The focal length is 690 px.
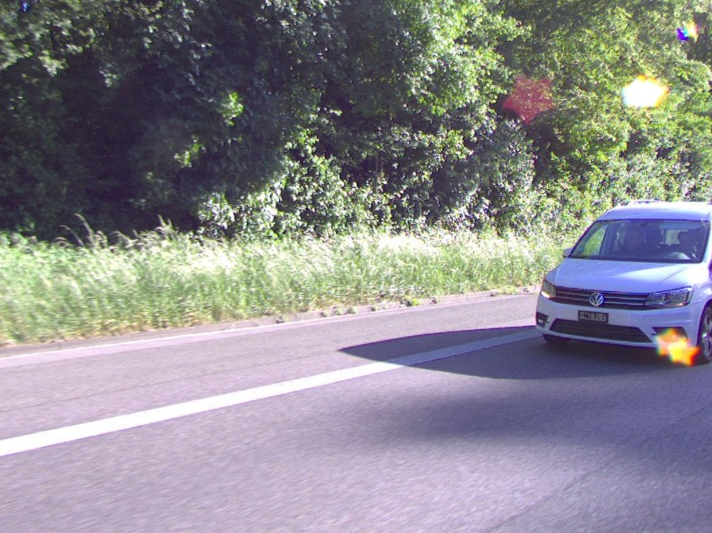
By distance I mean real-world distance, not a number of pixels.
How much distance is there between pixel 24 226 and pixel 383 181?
10034 millimetres

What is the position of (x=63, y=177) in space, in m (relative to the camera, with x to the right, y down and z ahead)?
(-5.15, -1.49, 11.51)

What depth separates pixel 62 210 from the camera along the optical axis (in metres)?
11.6

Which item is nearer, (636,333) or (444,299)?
(636,333)

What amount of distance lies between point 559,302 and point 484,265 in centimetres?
688

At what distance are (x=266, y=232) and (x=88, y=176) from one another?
404 centimetres

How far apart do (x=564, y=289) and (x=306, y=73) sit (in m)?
6.99

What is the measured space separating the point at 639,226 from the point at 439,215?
11.1m

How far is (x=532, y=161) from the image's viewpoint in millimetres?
24859

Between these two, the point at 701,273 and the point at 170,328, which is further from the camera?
the point at 170,328

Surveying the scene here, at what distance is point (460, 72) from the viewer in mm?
15121

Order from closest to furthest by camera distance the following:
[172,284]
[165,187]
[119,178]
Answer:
[172,284] → [165,187] → [119,178]

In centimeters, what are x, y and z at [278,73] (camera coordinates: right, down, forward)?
(-154, -373, 1361)

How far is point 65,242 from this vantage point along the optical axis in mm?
11313

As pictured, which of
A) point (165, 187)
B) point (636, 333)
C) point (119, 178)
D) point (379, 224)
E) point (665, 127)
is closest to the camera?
point (636, 333)

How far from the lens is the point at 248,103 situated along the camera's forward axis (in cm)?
1295

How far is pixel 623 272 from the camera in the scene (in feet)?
28.1

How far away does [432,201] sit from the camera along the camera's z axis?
65.6ft

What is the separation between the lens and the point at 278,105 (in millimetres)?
13387

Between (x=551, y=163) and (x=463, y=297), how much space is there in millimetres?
13504

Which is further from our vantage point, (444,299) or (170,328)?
(444,299)

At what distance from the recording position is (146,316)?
8804mm

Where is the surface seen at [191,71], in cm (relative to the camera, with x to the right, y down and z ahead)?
(-298, -342, 1217)
